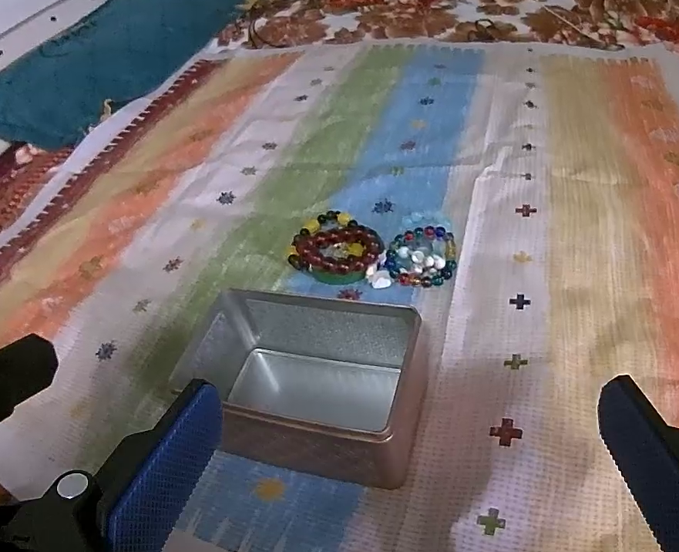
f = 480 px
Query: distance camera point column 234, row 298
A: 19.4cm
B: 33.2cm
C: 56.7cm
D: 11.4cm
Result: B
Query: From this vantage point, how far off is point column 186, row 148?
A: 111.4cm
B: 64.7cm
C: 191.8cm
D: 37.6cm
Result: B
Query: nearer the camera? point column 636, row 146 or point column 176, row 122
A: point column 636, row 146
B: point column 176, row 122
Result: A
